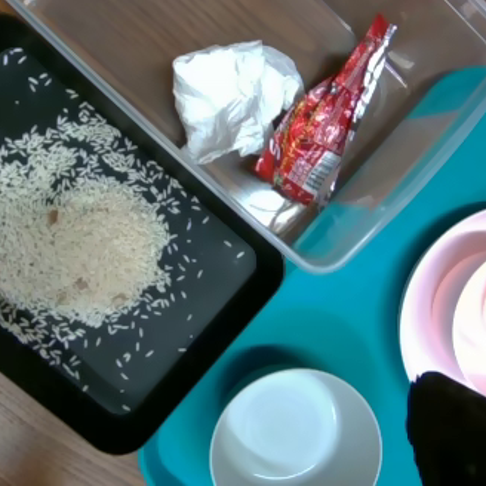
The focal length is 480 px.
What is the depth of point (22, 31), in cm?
34.2
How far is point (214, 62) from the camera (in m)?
0.312
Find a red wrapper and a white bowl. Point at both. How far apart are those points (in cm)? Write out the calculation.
Red wrapper: at (300, 160), depth ≈ 34.5 cm
White bowl: at (295, 436), depth ≈ 37.1 cm
Difference in the image plane ≈ 21.0 cm
Depth difference = 37.1 - 34.5 = 2.6 cm
Straight-line distance = √(difference in the image plane² + depth difference²) = √(21.0² + 2.6²) = 21.2 cm
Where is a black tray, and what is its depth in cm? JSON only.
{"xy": [114, 412], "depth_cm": 36.7}
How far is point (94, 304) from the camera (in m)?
0.361
